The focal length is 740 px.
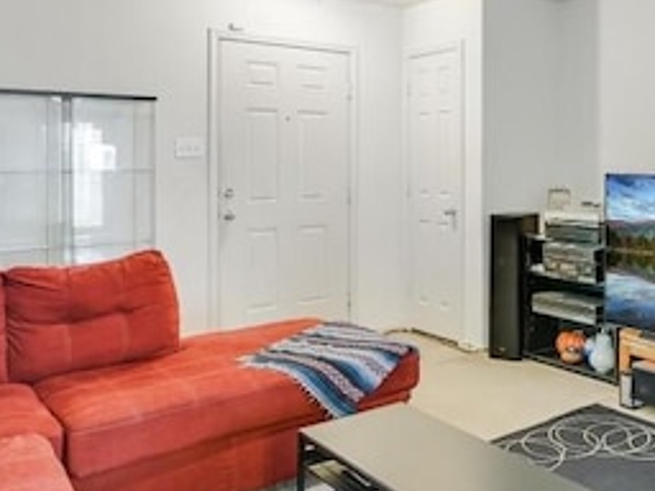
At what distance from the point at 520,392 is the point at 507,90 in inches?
79.7

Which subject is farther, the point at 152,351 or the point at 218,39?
the point at 218,39

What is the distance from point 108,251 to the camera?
4.87 metres

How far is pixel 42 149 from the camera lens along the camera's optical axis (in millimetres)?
4657

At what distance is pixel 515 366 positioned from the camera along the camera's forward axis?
4710 mm

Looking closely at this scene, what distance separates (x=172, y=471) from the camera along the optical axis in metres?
3.04

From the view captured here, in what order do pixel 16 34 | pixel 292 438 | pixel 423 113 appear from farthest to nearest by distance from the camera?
pixel 423 113 > pixel 16 34 > pixel 292 438

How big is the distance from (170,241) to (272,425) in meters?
2.10

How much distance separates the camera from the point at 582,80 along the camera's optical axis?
16.0 feet

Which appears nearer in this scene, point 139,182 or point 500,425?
point 500,425

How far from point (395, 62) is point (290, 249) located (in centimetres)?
159

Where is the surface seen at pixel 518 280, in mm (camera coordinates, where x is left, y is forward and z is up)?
(-1258, 4763, -229)

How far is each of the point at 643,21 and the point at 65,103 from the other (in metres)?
3.52

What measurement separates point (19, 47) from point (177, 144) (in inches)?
38.5

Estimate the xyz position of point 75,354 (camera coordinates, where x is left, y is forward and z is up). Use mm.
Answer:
(978, 3500, -423)

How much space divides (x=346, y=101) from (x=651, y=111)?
2194 mm

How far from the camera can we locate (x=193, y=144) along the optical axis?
5011 millimetres

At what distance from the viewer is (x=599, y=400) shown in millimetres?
3973

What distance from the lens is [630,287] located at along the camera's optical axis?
3947 millimetres

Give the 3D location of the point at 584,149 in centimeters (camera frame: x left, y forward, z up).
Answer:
(-181, 492, 67)

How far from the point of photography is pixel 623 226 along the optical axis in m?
3.96

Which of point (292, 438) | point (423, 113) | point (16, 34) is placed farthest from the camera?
point (423, 113)
